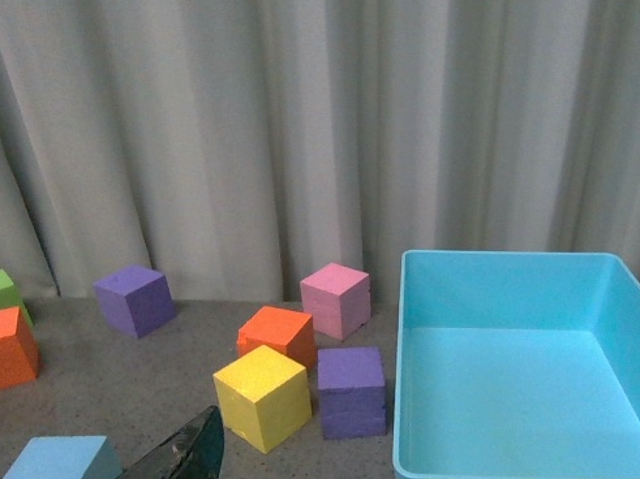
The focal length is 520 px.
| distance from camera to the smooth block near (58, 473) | 14.2 in. |
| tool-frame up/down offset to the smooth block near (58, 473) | Down 8.4 in. |
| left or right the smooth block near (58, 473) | Left. |
